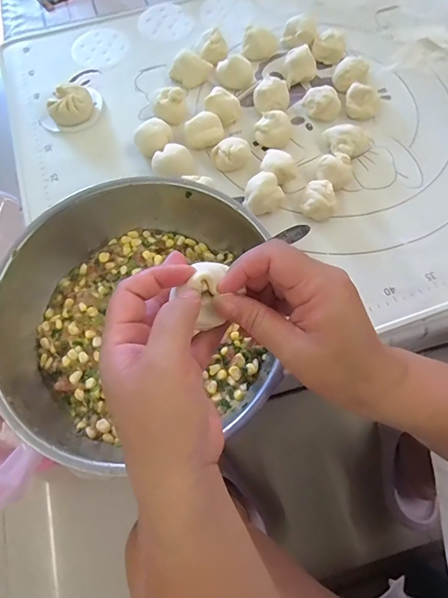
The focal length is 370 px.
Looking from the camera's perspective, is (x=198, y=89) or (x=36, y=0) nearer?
(x=198, y=89)

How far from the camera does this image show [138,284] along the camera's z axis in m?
0.225

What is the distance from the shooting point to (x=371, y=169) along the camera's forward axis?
475mm

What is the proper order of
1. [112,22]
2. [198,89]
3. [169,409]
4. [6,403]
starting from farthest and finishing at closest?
[112,22] > [198,89] > [6,403] > [169,409]

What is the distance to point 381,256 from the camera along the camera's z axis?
0.428 metres

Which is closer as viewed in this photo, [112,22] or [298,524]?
[112,22]

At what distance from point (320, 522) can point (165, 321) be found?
28.27 inches

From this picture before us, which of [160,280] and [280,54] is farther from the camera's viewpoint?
[280,54]

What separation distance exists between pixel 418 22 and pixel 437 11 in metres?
0.045

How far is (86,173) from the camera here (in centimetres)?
48.2

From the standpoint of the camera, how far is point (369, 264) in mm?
424

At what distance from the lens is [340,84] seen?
1.667ft

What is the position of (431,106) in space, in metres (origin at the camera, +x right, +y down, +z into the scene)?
(0.285, -0.264, 0.512)

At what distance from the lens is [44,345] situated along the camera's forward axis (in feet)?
1.188

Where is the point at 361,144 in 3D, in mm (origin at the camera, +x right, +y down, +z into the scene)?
(176, -197, 475)

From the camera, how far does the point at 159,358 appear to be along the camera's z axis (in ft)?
0.593

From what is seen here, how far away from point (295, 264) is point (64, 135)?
1.417 ft

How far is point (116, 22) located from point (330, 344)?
632 mm

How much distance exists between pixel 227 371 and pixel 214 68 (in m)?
0.428

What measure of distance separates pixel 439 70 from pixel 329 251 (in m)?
0.343

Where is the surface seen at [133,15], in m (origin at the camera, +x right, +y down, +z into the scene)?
(-0.143, -0.450, 0.592)

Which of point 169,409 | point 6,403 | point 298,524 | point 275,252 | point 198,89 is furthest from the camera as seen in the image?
point 298,524

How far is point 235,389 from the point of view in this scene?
1.092 feet
